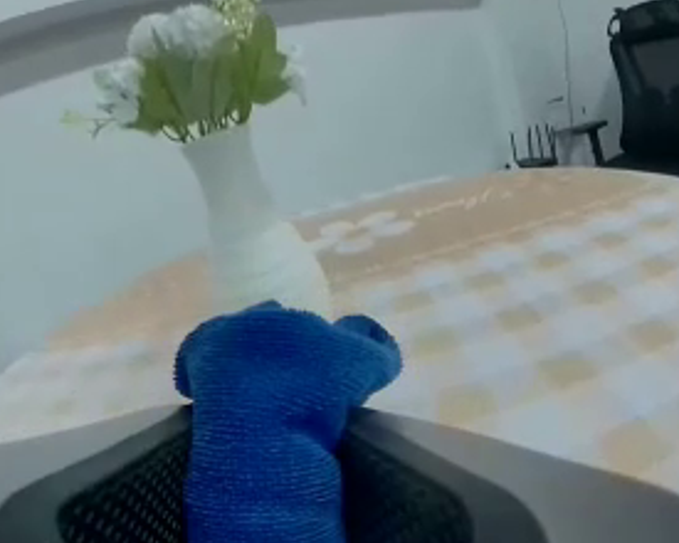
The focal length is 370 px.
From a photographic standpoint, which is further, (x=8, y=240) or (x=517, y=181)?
(x=8, y=240)

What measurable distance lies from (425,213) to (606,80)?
240.0 centimetres

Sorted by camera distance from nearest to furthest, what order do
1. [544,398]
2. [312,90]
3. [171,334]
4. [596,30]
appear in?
[544,398]
[171,334]
[312,90]
[596,30]

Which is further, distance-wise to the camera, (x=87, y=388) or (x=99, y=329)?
(x=99, y=329)

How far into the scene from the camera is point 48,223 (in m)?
0.88

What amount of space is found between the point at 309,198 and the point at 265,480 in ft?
4.37

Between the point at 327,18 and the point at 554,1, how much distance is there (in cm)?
188.0

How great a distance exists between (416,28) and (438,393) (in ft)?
5.90

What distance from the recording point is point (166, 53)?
0.627ft

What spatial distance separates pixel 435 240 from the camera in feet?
1.57

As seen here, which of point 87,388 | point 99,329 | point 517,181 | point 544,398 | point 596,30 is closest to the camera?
point 544,398

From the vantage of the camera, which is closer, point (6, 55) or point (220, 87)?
point (220, 87)

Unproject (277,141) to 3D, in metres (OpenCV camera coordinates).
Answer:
(-0.214, -0.462, 1.257)

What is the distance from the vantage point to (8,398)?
13.28 inches

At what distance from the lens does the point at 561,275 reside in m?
0.33

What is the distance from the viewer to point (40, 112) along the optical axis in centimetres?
80.0

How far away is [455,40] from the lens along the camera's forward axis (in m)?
1.70

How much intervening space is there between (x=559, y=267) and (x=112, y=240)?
111.7cm

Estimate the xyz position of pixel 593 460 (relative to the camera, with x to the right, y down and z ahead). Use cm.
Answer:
(13.1, 9.7, 16.9)

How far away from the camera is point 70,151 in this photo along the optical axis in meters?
0.88

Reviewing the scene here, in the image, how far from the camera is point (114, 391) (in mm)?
327

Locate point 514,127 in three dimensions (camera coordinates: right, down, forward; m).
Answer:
(1.047, -0.814, 2.022)

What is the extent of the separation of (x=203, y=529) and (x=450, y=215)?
1.746 ft
